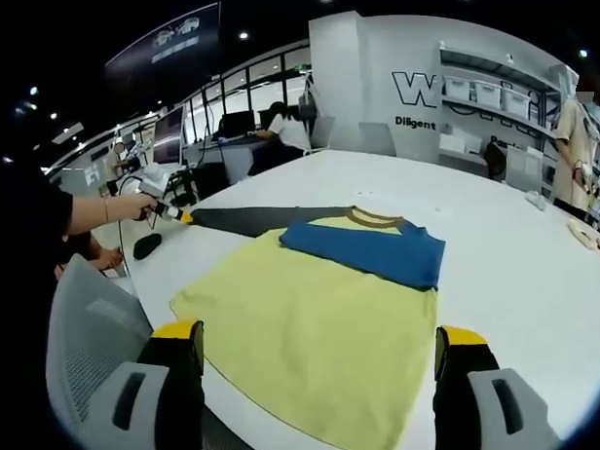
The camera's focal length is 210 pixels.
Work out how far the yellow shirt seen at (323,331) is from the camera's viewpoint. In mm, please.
Estimated at 226 mm.
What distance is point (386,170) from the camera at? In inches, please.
30.2 in, roughly.
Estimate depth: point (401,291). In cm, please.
Approximately 26.0 cm.
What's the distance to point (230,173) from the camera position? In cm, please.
Maybe 237.9 cm.
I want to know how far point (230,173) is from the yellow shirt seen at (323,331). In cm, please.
~245.2 cm
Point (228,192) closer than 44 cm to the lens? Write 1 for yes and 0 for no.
0
